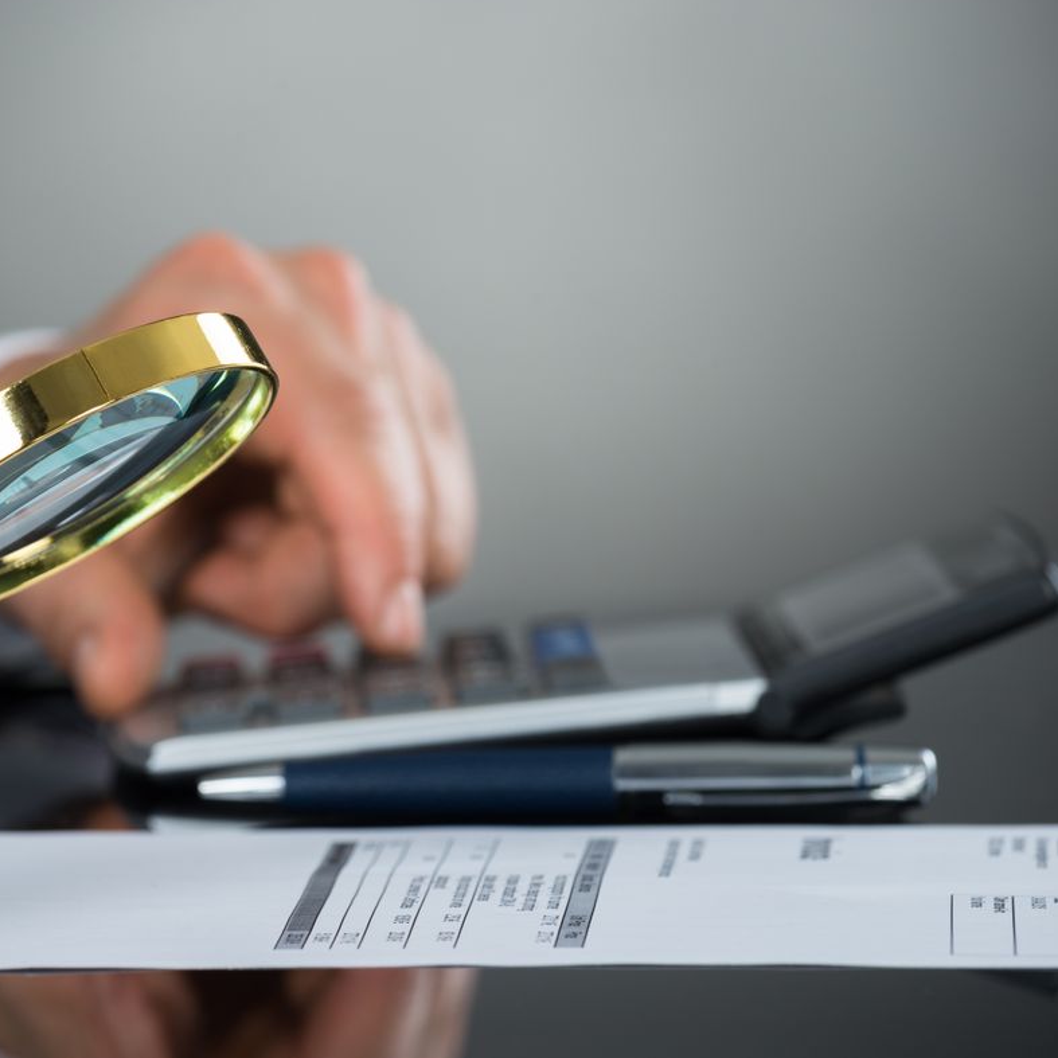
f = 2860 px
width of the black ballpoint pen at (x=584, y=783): 1.2 cm
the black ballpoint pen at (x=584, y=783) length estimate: 13.4 cm
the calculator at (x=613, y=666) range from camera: 58.9 cm
